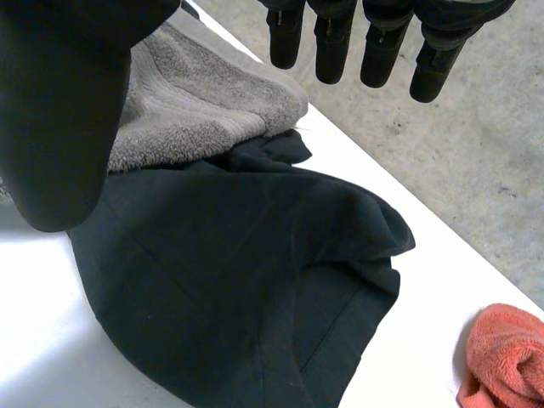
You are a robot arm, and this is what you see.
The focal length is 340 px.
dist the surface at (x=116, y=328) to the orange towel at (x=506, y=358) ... 28.7 cm
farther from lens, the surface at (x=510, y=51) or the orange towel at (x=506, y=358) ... The surface at (x=510, y=51)
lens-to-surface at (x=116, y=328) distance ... 18.5 cm
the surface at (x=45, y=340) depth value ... 16.9 cm
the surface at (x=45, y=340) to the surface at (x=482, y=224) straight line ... 65.0 cm
